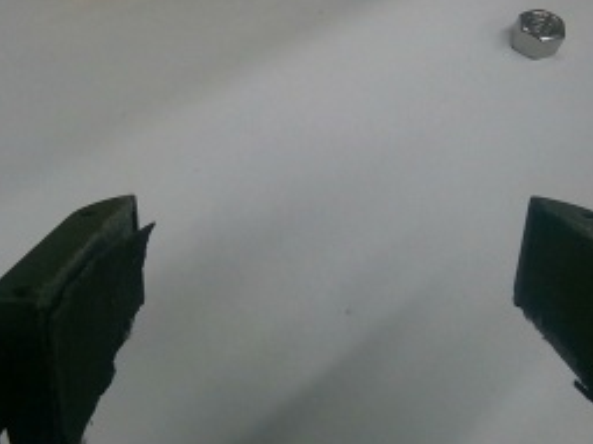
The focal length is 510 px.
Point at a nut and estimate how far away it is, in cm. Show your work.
Position in the image: (538, 31)
Edge pixels: (526, 56), (548, 13)
Apparent size = sqrt((548 - 526)^2 + (56 - 13)^2) = 48 px
Physical size ≈ 2.3 cm
Depth = focal length * physical size / apparent size = 510 * 2.3 / 48 = 24.4 cm
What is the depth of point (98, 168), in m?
0.207
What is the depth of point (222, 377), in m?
0.163
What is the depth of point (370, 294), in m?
0.179
